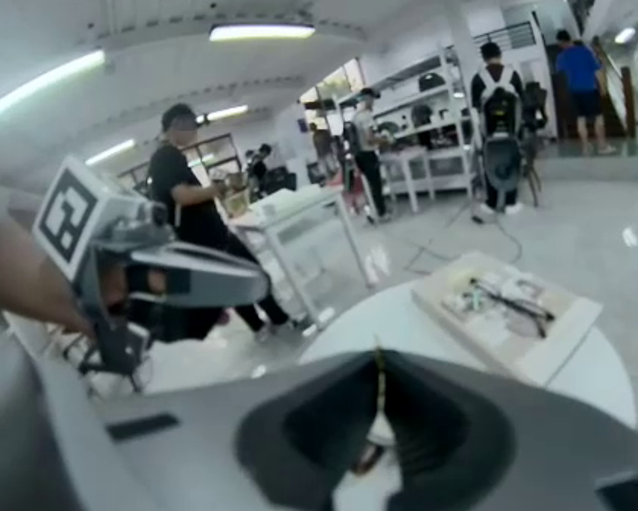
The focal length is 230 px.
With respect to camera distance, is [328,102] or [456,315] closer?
[456,315]

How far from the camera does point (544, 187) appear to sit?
1836 mm

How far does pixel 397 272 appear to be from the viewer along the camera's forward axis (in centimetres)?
176.0

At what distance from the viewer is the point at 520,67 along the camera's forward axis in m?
4.018

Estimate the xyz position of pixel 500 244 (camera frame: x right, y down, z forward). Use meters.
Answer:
(1.409, -0.077, 1.433)

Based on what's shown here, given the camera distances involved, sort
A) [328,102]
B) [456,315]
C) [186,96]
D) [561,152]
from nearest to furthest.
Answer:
[456,315] < [561,152] < [186,96] < [328,102]

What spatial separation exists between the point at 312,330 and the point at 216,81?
14.108 feet

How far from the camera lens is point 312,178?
646.4cm

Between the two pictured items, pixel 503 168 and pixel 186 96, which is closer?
pixel 503 168

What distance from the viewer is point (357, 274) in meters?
2.045

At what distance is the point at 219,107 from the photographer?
407.0 cm

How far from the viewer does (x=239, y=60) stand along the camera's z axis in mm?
2940

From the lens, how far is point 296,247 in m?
1.487

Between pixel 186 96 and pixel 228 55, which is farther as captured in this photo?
pixel 186 96

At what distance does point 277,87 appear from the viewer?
4209 mm

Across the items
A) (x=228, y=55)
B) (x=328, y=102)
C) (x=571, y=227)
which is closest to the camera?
(x=571, y=227)

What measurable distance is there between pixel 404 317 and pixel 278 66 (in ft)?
16.001

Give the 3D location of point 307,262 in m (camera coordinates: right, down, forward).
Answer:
(-0.131, 0.078, 2.655)

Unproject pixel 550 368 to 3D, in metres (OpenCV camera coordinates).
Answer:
(0.250, 0.138, 0.162)

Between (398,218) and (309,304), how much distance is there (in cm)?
188.8

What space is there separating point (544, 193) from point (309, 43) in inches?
162.56

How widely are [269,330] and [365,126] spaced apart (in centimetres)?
220.2

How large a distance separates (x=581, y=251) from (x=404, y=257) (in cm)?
140.4
